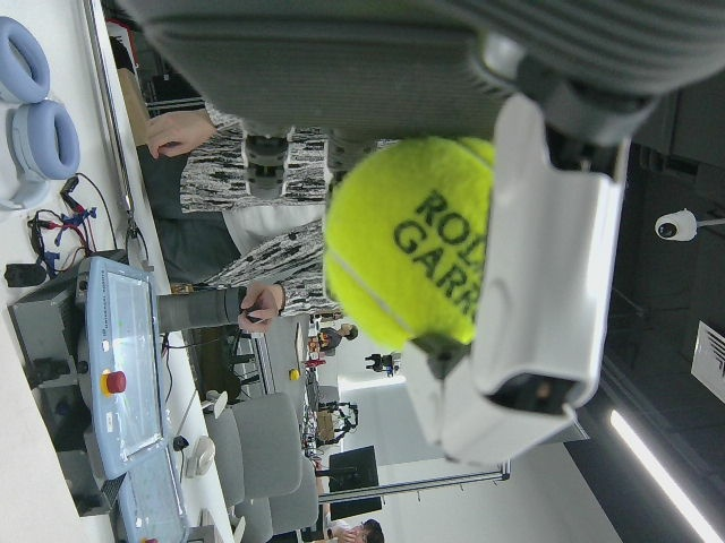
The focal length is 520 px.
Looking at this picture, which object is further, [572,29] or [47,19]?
[47,19]

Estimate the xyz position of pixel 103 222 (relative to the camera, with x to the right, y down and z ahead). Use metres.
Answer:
(-0.446, -0.081, 0.896)

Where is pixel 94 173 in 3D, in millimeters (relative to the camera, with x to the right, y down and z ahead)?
(-457, -162, 887)

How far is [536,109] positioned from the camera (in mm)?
66

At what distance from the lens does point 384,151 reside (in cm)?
10.2

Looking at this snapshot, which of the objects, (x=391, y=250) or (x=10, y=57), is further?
(x=10, y=57)

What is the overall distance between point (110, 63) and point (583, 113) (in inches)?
44.26

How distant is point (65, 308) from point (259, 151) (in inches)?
23.04

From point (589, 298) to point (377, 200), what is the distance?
0.046m

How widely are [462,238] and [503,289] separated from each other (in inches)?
1.12

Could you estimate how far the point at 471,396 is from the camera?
0.256 feet

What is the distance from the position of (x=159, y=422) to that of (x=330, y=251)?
2.780ft

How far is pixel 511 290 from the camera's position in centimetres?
7.0

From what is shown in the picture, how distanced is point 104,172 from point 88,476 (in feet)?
1.700

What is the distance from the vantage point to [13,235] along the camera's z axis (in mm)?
637

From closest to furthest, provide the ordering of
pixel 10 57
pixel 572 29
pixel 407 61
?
pixel 572 29 < pixel 407 61 < pixel 10 57

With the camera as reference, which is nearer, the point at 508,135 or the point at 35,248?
the point at 508,135

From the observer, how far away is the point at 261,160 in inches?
6.99

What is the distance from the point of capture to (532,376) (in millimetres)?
71

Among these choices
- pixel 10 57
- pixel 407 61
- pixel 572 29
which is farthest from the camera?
pixel 10 57

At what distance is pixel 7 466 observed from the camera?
0.520m

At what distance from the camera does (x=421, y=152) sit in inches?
3.91

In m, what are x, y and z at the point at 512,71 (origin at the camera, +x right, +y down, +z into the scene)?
(0.019, -0.026, 0.068)
